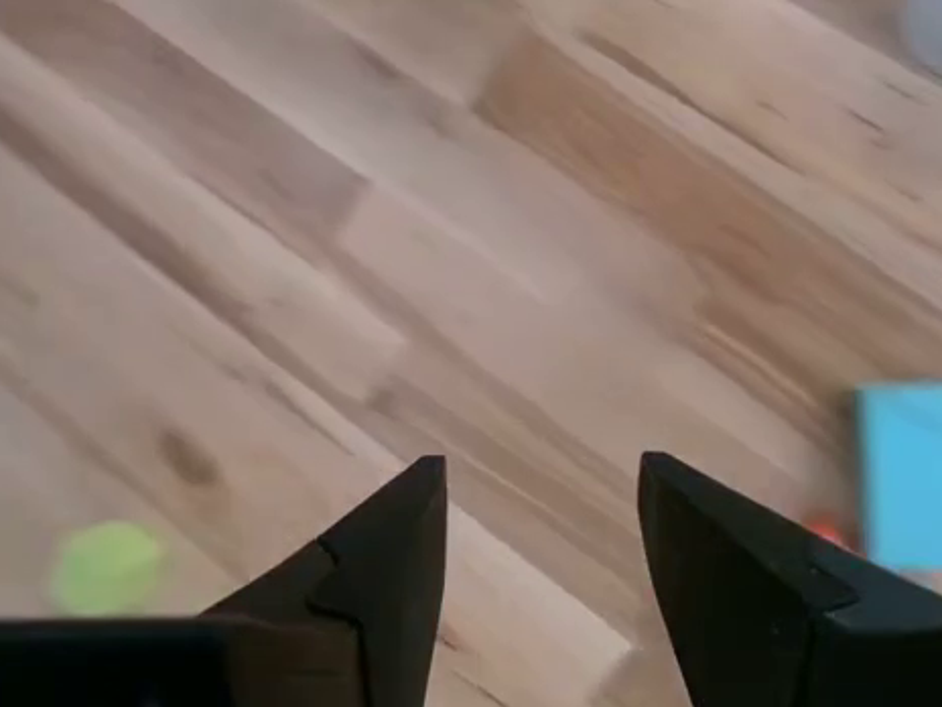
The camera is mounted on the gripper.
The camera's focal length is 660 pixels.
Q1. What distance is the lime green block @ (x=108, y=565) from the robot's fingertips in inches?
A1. 11.7 in

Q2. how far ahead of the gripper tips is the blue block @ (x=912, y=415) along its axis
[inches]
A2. 4.0 in

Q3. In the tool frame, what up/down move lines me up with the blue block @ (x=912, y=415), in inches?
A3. down 1.4 in

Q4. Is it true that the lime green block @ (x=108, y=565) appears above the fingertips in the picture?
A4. no

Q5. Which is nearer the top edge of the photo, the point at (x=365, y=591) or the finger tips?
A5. the finger tips

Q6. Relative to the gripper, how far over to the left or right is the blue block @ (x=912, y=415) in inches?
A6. right 5.1 in

